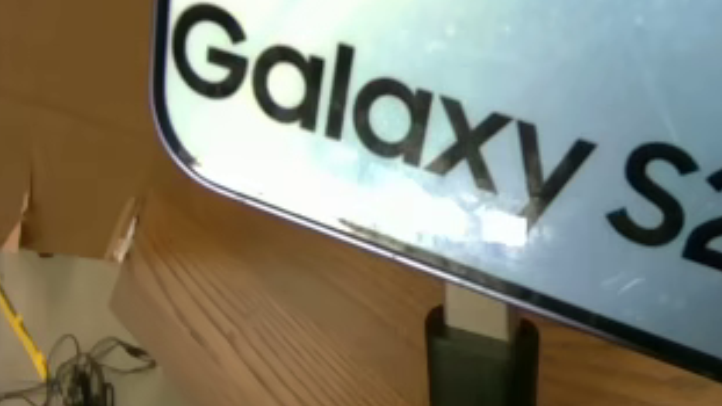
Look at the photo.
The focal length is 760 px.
The distance between the lens and the point at (333, 367) is 60 centimetres.
Relative to the camera, the point at (17, 305) sits at a depth of 342 centimetres.
From the look of it, the point at (270, 89) is 7 centimetres from the camera.
Seen from the camera, the point at (655, 114) lies at a depth of 6 centimetres.
Measured point to point, the point at (270, 89) and the point at (24, 47) are 75 centimetres apart.
The photo places the point at (24, 47) at a depth of 75 centimetres.
